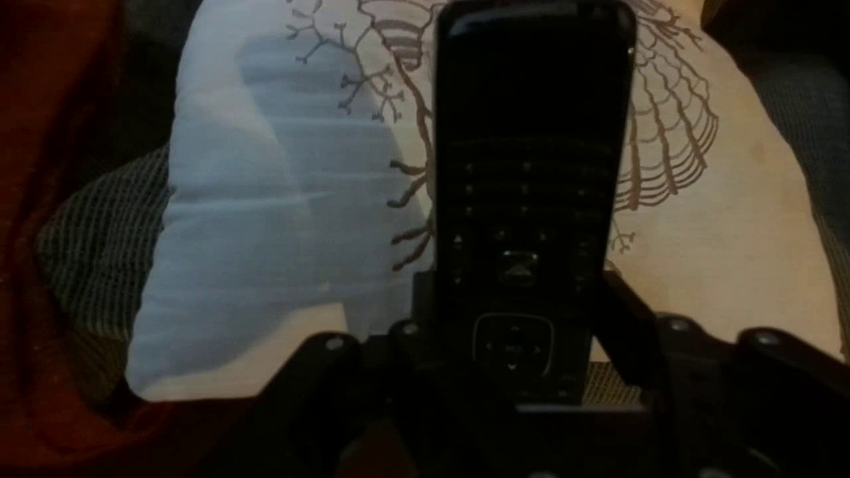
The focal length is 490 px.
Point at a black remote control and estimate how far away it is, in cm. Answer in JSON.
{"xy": [532, 83], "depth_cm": 12.6}
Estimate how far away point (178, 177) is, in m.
0.241
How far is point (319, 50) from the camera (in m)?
0.249
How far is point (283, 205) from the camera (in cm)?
23.0
